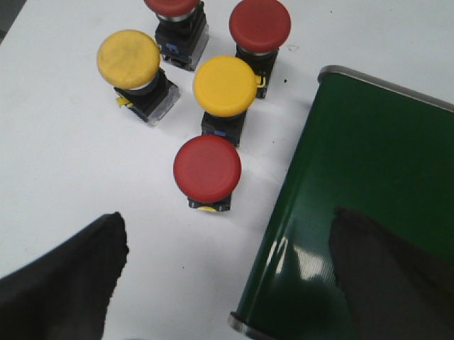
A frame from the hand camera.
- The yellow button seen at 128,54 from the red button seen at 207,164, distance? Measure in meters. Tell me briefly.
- ~0.083 m
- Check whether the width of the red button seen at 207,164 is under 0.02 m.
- no
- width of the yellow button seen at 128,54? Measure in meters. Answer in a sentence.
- I'd put it at 0.037 m.
